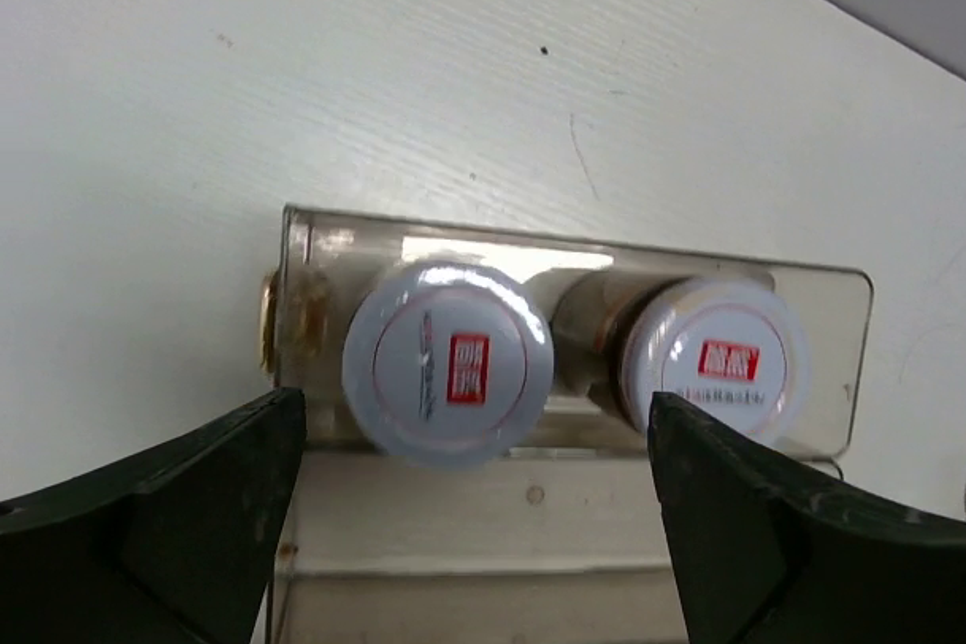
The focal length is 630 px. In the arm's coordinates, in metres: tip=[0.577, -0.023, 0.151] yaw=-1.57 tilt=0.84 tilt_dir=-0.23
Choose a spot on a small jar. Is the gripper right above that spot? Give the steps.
Small jar: pixel (449, 348)
Spot straight below the gripper: (451, 385)
Gap right in the picture ≈ 0.000 m
Gap up in the picture ≈ 0.011 m
Picture right, in the arm's axes = (cos(yaw), sin(yaw)) = (cos(-1.57), sin(-1.57)) = (0.001, -1.000)
Picture up, in the arm's axes = (-sin(yaw), cos(yaw)) = (1.000, 0.001)
Move = gap right × picture right + gap up × picture up = 0.000 × (0.001, -1.000) + 0.011 × (1.000, 0.001) = (0.011, 0.000) m
Target = tip + move = (0.577, -0.023) + (0.011, 0.000) = (0.588, -0.023) m
Distance to move = √(0.011² + 0.000²) = 0.011 m
Lined up (within 0.02 m)? 0.011 < 0.02, so yes
